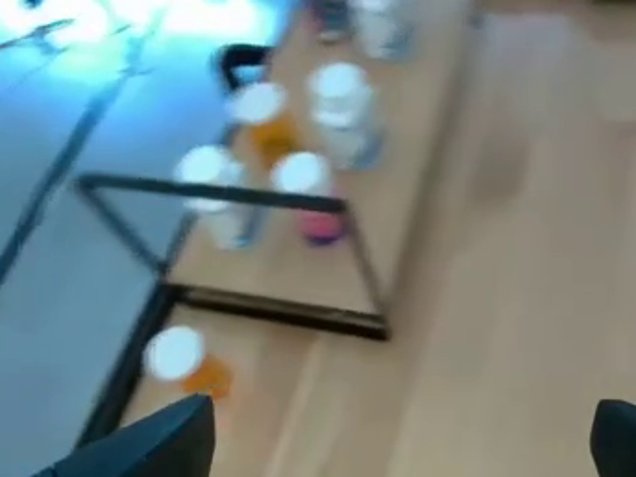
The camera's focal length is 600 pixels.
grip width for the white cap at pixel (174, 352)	4.6 centimeters
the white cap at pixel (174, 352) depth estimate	46.6 centimeters
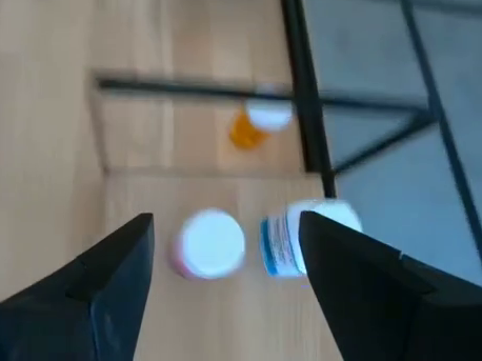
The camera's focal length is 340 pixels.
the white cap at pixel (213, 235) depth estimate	19.4 centimeters
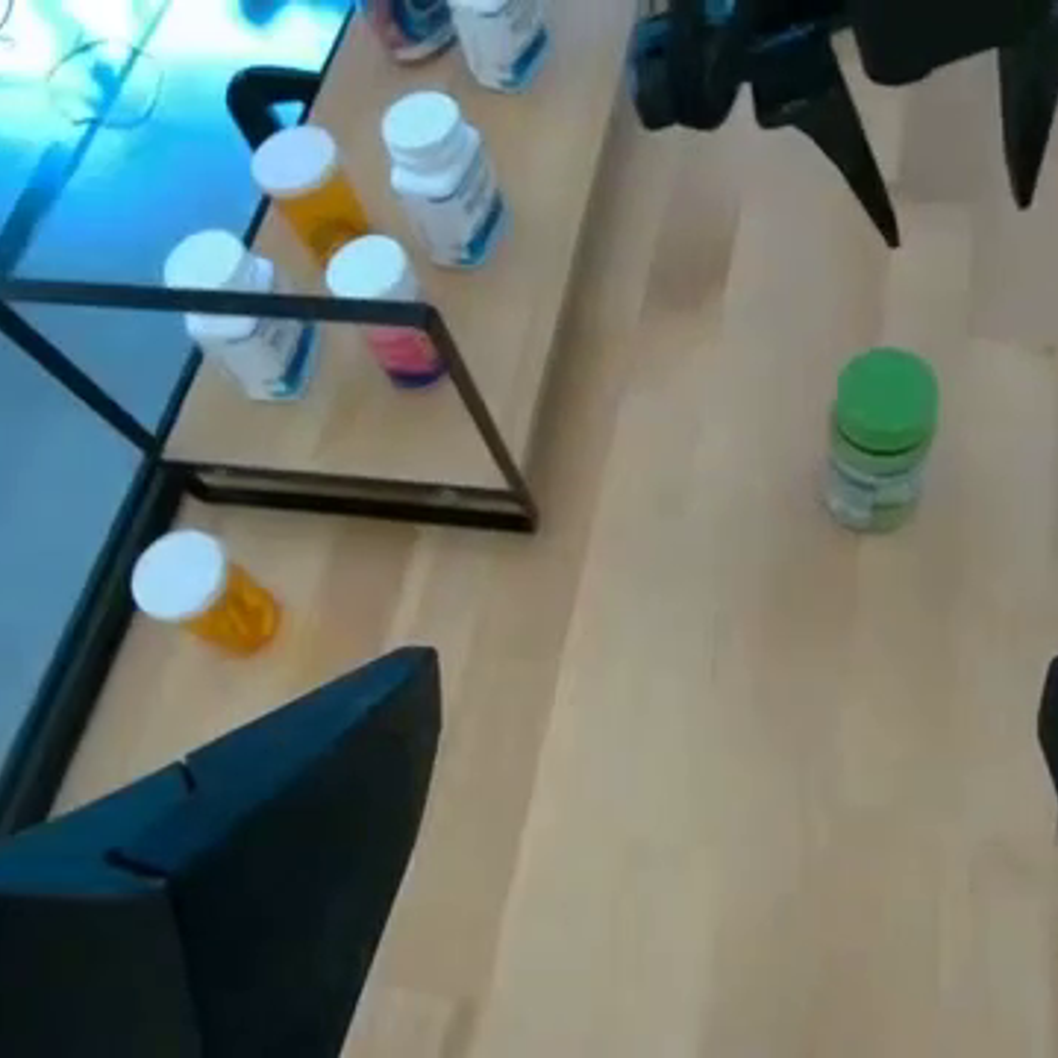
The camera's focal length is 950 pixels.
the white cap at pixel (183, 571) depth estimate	44.7 centimeters
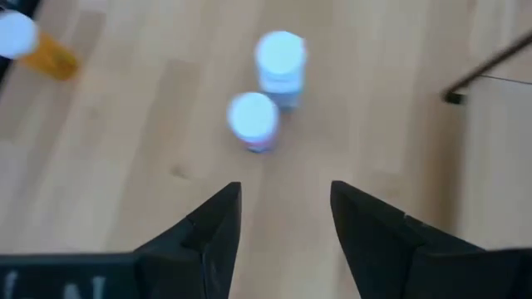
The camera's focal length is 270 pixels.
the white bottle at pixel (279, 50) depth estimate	21.7 centimeters
